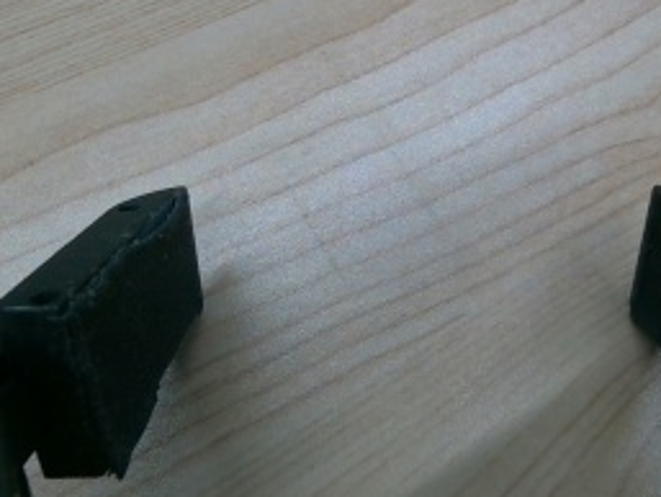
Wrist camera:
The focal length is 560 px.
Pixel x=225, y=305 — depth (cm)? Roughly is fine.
10cm.

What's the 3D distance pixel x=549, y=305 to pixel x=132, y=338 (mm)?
70mm.

